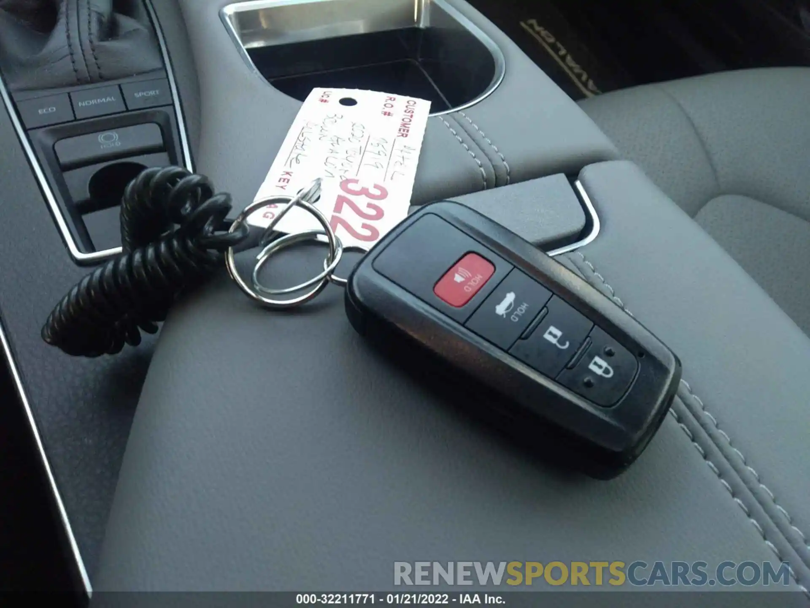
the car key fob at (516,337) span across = 3.7 centimeters
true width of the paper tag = 4.0 centimeters
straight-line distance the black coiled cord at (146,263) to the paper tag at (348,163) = 6.3 centimeters
